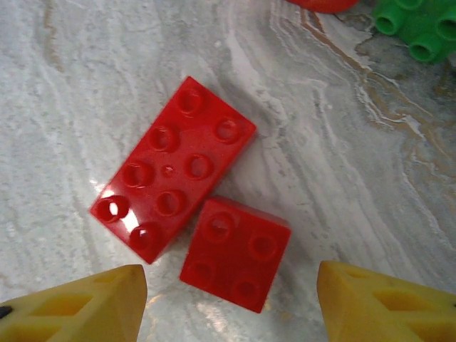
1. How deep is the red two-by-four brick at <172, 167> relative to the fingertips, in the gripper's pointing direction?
21 mm
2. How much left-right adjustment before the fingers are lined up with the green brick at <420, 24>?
right: 63 mm
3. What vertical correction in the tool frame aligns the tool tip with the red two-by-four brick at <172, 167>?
up: 31 mm
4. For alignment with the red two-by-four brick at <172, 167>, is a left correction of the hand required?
yes
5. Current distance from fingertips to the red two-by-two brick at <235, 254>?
7 mm
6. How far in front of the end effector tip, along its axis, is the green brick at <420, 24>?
35 mm
